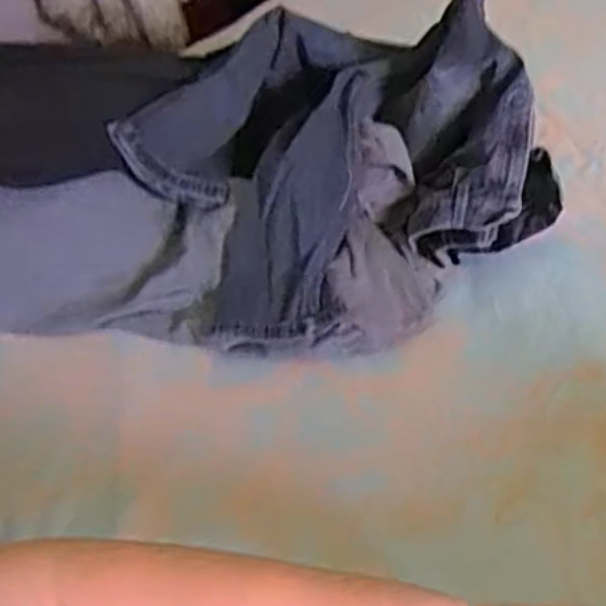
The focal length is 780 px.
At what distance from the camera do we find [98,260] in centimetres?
94.9

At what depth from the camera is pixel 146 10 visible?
2569 mm

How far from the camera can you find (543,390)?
746mm

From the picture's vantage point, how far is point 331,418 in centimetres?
76.7

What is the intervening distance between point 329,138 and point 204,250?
0.634 feet

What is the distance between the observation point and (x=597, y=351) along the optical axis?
2.518 feet

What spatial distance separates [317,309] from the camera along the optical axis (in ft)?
2.638

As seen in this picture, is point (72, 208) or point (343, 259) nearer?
point (343, 259)

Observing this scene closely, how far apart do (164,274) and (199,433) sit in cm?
19.4

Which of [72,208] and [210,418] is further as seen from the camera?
[72,208]

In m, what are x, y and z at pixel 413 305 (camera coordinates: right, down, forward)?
(0.120, 0.003, 0.832)

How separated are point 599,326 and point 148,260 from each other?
0.518 metres

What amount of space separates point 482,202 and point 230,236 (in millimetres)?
287

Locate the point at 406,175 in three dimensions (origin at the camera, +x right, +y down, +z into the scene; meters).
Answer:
(0.126, -0.148, 0.930)

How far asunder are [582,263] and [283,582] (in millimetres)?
601

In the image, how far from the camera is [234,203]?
93.9 centimetres

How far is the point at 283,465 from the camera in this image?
75.6 cm

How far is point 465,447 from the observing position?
716mm

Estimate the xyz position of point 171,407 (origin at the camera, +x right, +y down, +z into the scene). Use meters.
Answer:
(-0.131, 0.112, 0.837)

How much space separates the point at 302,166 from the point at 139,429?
341 mm
